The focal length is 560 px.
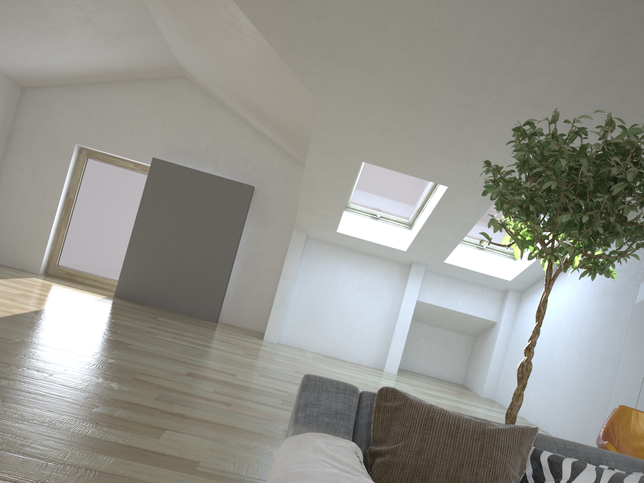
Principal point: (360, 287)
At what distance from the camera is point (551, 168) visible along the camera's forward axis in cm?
221

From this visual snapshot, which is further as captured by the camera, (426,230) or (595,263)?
(426,230)

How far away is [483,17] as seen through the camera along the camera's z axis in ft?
14.1

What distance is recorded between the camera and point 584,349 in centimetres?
643

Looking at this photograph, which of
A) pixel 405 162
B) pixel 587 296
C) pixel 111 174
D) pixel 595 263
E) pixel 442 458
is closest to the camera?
pixel 442 458

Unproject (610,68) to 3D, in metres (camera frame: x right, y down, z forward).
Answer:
(2.01, -1.77, 4.49)

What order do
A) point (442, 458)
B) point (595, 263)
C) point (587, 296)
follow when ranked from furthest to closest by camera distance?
point (587, 296) → point (595, 263) → point (442, 458)

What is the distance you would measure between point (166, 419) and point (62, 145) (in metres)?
7.29

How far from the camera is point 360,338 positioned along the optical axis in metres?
8.50

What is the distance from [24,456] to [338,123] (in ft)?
14.6

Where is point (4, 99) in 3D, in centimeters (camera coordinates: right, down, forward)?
(-535, -282, 837)

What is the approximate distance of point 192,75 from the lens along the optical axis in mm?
8600

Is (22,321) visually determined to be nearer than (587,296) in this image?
Yes

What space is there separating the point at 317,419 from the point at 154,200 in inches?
304

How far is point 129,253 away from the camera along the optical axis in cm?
865

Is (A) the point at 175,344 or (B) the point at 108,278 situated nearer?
(A) the point at 175,344

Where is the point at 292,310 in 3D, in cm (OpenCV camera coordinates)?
(-102, 34, 839)

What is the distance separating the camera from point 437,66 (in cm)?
484

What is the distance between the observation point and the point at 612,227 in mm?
2181

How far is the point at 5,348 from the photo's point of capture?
152 inches

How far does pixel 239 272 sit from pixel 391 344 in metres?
2.79

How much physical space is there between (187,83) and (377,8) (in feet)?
18.2

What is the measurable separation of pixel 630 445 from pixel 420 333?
5433 millimetres
